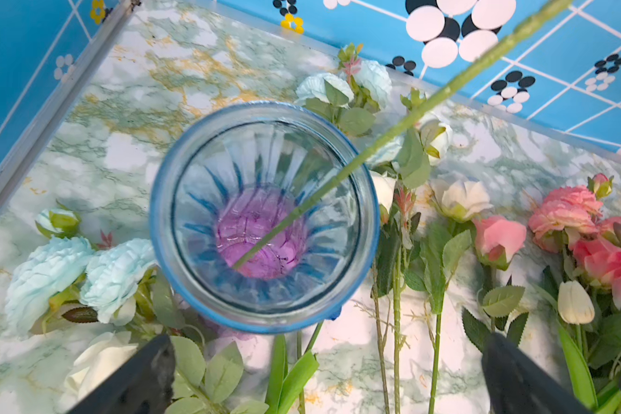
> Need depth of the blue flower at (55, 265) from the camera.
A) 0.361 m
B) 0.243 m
B) 0.243 m
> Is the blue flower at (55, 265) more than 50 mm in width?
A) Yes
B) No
B) No
